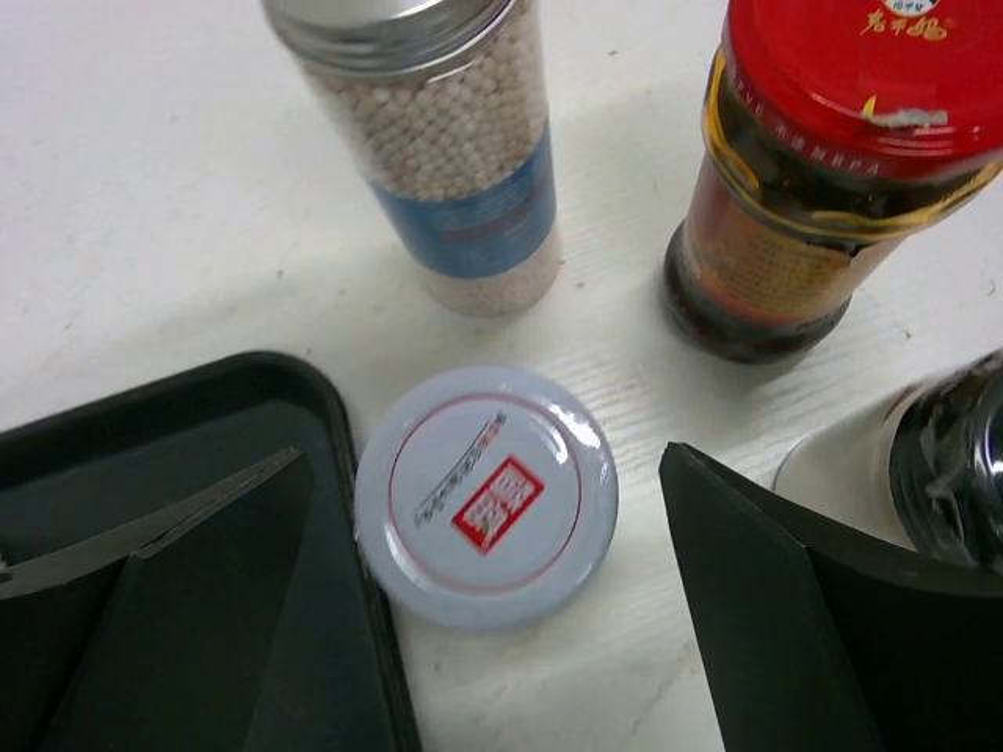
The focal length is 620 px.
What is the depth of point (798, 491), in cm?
19.7
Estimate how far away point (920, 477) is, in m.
0.125
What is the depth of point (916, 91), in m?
0.110
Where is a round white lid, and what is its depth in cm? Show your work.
Location: (488, 494)
Opposite edges: (354, 498), (616, 498)
Apparent size = 616 − 354 = 262 px
True size ≈ 6.0 cm
Depth = focal length × true size / apparent size = 620 × 6.0 / 262 = 14.2 cm
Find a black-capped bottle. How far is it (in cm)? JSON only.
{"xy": [941, 455], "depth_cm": 12.0}
